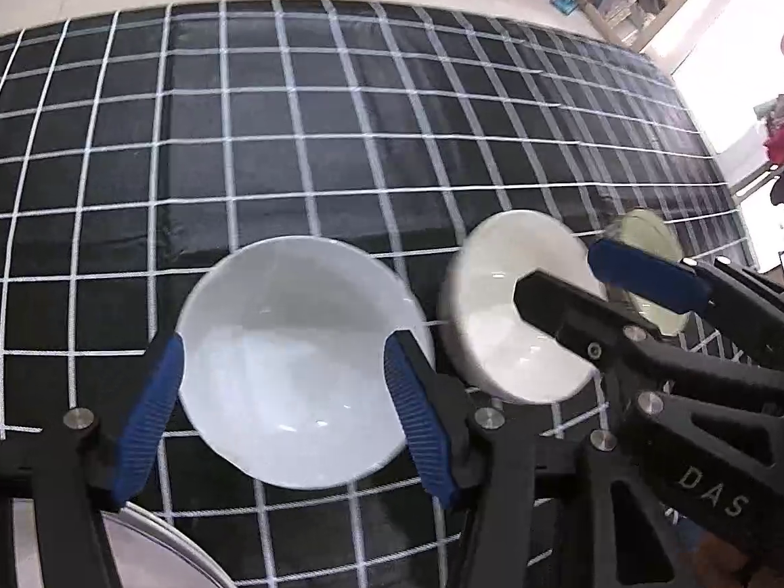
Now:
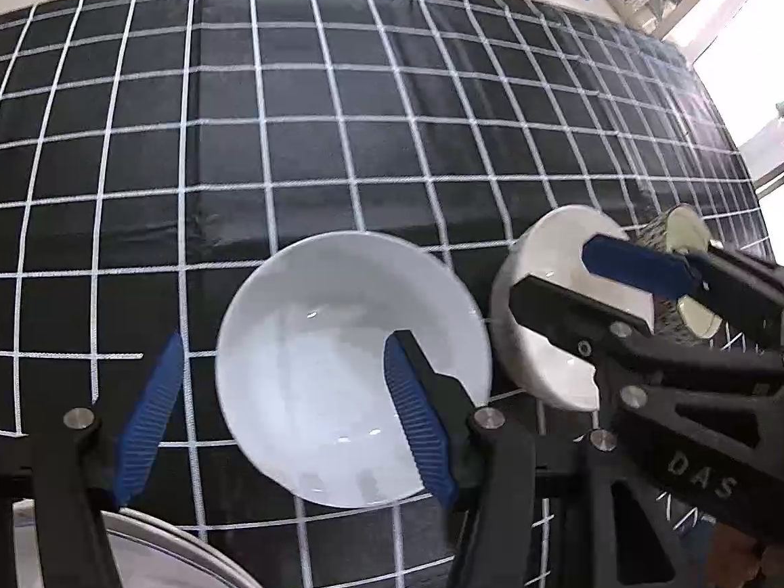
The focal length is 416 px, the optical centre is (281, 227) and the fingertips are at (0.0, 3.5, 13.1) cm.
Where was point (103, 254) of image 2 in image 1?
[81, 260]
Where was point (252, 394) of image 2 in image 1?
[213, 387]
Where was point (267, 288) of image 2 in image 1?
[224, 289]
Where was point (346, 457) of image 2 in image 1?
[302, 446]
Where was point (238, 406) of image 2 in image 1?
[199, 399]
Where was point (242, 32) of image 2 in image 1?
[212, 57]
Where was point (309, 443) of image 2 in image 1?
[266, 433]
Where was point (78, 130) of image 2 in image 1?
[61, 148]
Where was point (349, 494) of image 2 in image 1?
[304, 478]
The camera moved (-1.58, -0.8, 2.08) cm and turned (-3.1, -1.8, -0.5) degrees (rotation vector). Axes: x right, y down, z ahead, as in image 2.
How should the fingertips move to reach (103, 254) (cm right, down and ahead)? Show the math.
Match in image 1: (81, 260)
Lens distortion: too large to triangulate
Depth by eye ≈ 21.8 cm
Right of the camera ≈ -10.0 cm
Down from the camera ≈ 1.5 cm
From the fingertips = (right, down, depth) - fingertips = (-10.0, 1.5, 21.8) - (0.0, 3.5, 13.1) = (-10.0, -2.0, 8.7) cm
If I closed now, would that point be between the fingertips? no
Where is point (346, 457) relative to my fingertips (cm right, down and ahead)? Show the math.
Match in image 1: (302, 446)
Lens distortion: too large to triangulate
Depth by eye ≈ 16.0 cm
Right of the camera ≈ 2.9 cm
Down from the camera ≈ 10.1 cm
From the fingertips = (right, down, depth) - fingertips = (2.9, 10.1, 16.0) - (0.0, 3.5, 13.1) = (2.9, 6.6, 2.9) cm
If I closed now, would that point be between the fingertips? no
